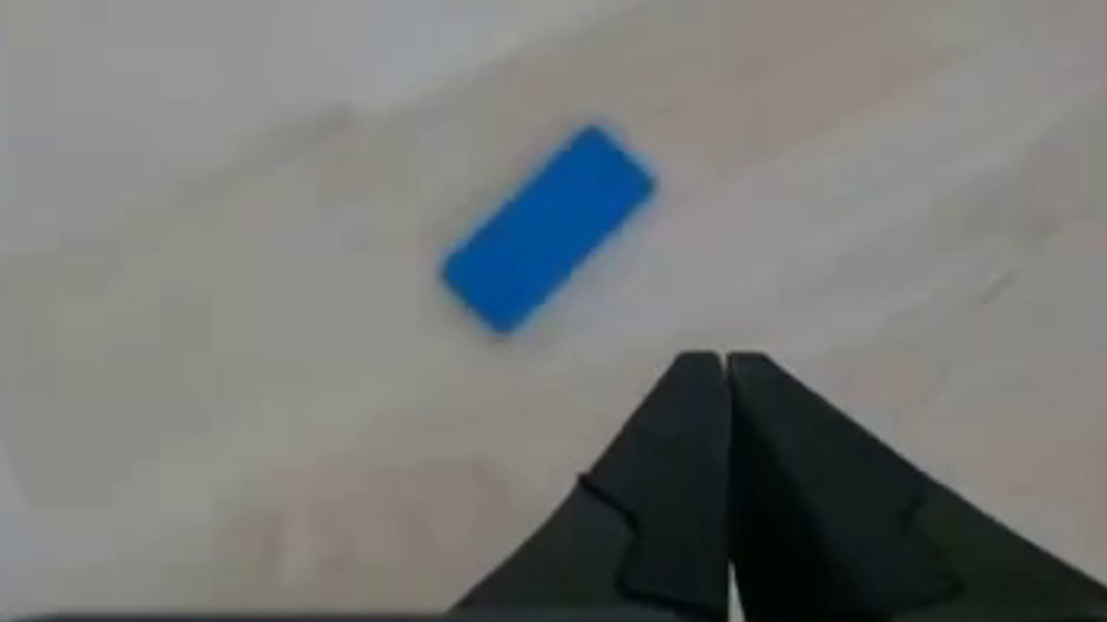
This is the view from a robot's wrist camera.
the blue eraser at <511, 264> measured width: 0.8 inches
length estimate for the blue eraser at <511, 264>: 1.9 inches
